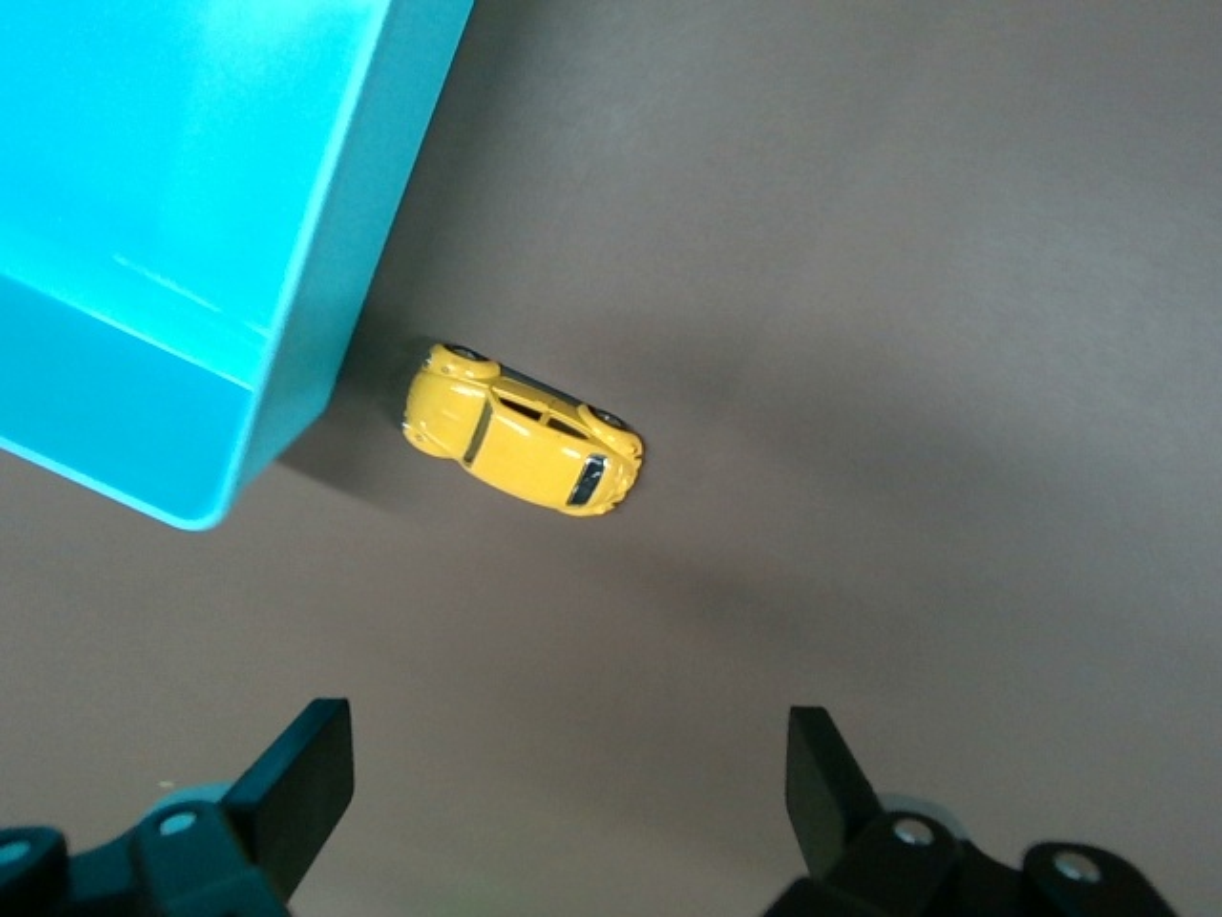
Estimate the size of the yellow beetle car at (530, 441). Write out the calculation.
Physical size ≈ 10.7 cm
Edges: (409, 386), (633, 488)
Size in pixels = sqrt((633 - 409)^2 + (488 - 386)^2) = 246 px
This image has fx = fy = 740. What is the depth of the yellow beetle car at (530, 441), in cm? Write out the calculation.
Depth = focal length * physical size / size in pixels = 740 * 10.7 / 246 = 32.2 cm
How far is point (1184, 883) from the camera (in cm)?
41.2
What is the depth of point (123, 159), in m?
0.306
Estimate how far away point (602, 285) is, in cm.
31.5
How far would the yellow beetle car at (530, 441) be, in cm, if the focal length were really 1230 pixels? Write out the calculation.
Depth = focal length * physical size / size in pixels = 1230 * 10.7 / 246 = 53.5 cm
